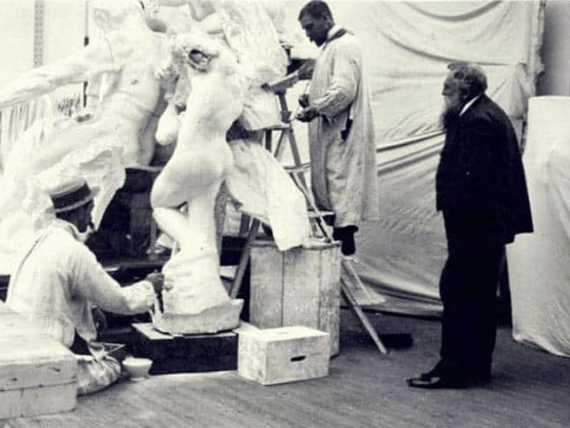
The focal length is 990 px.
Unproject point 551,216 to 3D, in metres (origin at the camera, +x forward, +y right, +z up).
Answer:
(5.84, 1.57, -0.02)

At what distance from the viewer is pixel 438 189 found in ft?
15.9

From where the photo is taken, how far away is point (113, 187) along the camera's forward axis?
588 cm

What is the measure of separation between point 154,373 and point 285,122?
1770 millimetres

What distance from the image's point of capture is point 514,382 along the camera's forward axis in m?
5.01

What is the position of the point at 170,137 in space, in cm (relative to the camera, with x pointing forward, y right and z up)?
(546, -63, 42)

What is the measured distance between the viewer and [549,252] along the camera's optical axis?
583cm

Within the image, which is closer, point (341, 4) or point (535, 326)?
point (535, 326)

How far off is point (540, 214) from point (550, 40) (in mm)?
1750

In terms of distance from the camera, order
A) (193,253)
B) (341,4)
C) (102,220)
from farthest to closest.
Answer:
(341,4) > (102,220) > (193,253)

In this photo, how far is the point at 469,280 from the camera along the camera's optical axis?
15.9 feet

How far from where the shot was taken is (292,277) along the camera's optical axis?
546cm

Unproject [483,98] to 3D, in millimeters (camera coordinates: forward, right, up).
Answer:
(4856, 969, 565)

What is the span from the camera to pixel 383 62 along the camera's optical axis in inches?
303

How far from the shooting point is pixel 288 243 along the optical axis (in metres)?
5.36

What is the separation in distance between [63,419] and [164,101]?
2.51 metres

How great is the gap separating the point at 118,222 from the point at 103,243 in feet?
0.58

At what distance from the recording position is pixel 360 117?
5.96 meters

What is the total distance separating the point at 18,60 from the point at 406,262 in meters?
6.57

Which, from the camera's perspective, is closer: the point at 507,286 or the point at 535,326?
the point at 535,326

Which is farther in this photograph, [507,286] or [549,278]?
[507,286]

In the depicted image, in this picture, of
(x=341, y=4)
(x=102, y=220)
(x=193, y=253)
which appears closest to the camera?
(x=193, y=253)

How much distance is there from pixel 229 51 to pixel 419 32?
2403 millimetres
